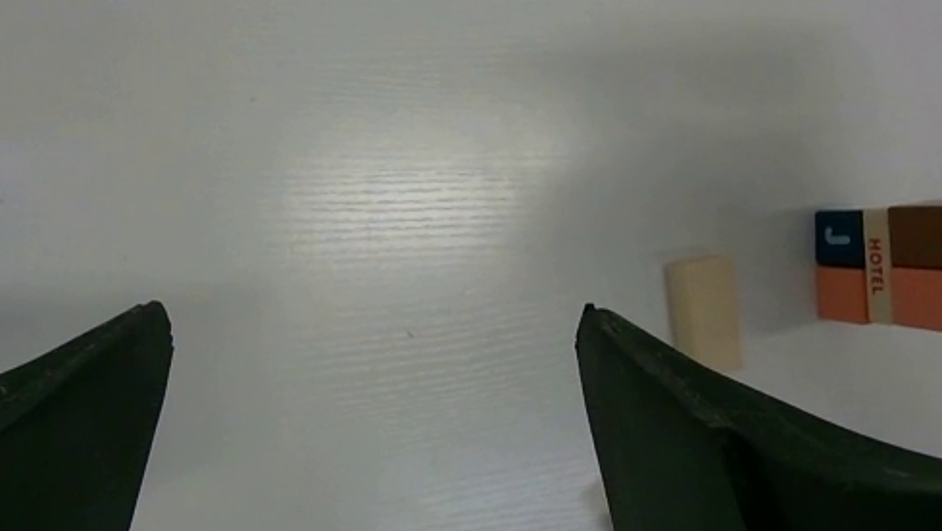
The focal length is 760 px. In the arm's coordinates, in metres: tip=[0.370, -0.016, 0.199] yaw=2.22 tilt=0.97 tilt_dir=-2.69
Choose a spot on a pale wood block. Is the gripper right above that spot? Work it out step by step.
Pale wood block: at (702, 301)
Going straight down, the gripper lands at: (268, 302)
Gap right in the picture ≈ 0.217 m
Gap up in the picture ≈ -0.002 m
Picture right, in the arm's axes = (cos(yaw), sin(yaw)) = (cos(2.22), sin(2.22)) = (-0.605, 0.797)
Picture up, in the arm's axes = (-sin(yaw), cos(yaw)) = (-0.797, -0.605)
Move = gap right × picture right + gap up × picture up = 0.217 × (-0.605, 0.797) + (-0.002) × (-0.797, -0.605) = (-0.130, 0.174) m
New position = tip + move = (0.370, -0.016) + (-0.130, 0.174) = (0.240, 0.158) m
Length of the move = √((-0.130)² + 0.174²) = 0.217 m
Lined up (within 0.02 m)? 0.217 ≥ 0.02, so no
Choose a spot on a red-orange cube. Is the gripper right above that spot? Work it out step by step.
Red-orange cube: at (841, 285)
Going straight down, the gripper lands at: (268, 302)
Gap right in the picture ≈ 0.307 m
Gap up in the picture ≈ 0.006 m
Picture right, in the arm's axes = (cos(yaw), sin(yaw)) = (cos(2.22), sin(2.22)) = (-0.605, 0.797)
Picture up, in the arm's axes = (-sin(yaw), cos(yaw)) = (-0.797, -0.605)
Move = gap right × picture right + gap up × picture up = 0.307 × (-0.605, 0.797) + 0.006 × (-0.797, -0.605) = (-0.191, 0.241) m
New position = tip + move = (0.370, -0.016) + (-0.191, 0.241) = (0.179, 0.225) m
Length of the move = √((-0.191)² + 0.241²) = 0.308 m
Lined up (within 0.02 m)? 0.308 ≥ 0.02, so no
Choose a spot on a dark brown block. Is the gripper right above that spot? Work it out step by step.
Dark brown block: at (921, 224)
Going straight down, the gripper lands at: (268, 302)
Gap right in the picture ≈ 0.306 m
Gap up in the picture ≈ 0.035 m
Picture right, in the arm's axes = (cos(yaw), sin(yaw)) = (cos(2.22), sin(2.22)) = (-0.605, 0.797)
Picture up, in the arm's axes = (-sin(yaw), cos(yaw)) = (-0.797, -0.605)
Move = gap right × picture right + gap up × picture up = 0.306 × (-0.605, 0.797) + 0.035 × (-0.797, -0.605) = (-0.213, 0.223) m
New position = tip + move = (0.370, -0.016) + (-0.213, 0.223) = (0.157, 0.207) m
Length of the move = √((-0.213)² + 0.223²) = 0.308 m
Lined up (within 0.02 m)? 0.308 ≥ 0.02, so no
